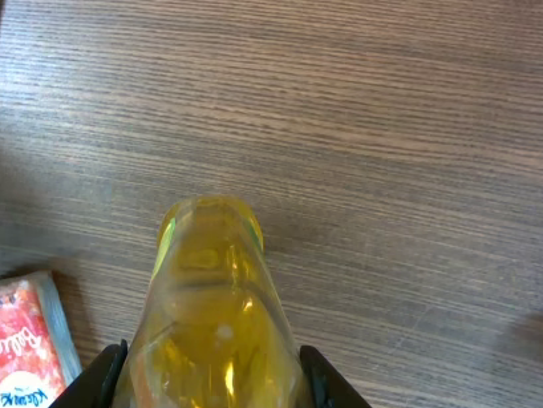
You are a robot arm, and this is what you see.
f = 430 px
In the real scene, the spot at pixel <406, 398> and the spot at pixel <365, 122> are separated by 6 inches, point to point.
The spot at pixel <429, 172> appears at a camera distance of 9 inches.
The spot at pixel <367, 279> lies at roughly 9 inches from the camera.
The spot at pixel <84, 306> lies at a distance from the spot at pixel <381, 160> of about 7 inches.
